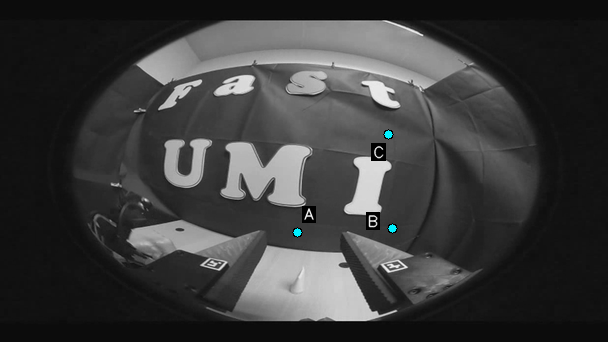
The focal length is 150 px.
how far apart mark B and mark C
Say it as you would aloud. Five hundred fifteen millimetres.
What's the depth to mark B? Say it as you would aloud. Five hundred seventy-eight millimetres.
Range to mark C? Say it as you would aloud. Five hundred eighty-four millimetres.
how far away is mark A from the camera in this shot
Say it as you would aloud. Six hundred fifteen millimetres.
